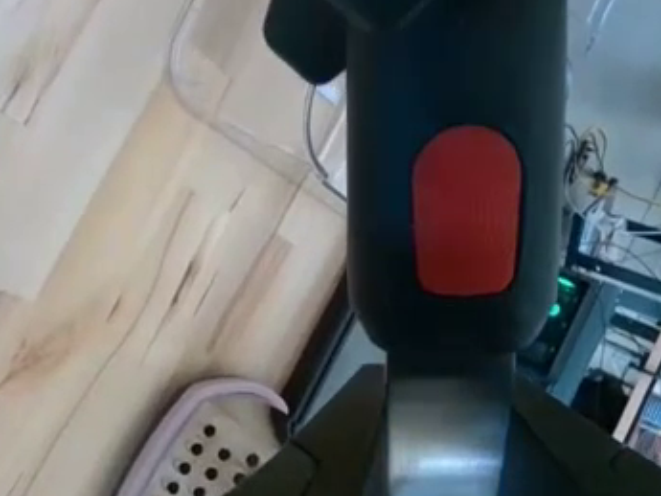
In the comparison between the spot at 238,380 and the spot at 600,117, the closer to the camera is the spot at 238,380.
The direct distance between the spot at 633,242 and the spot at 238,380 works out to 372.1 centimetres.
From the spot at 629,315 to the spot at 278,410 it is 292.0 centimetres.
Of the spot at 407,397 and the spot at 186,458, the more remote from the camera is the spot at 186,458.
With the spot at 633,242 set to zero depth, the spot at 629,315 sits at -68.6 centimetres.
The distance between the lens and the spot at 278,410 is 44.2 centimetres.
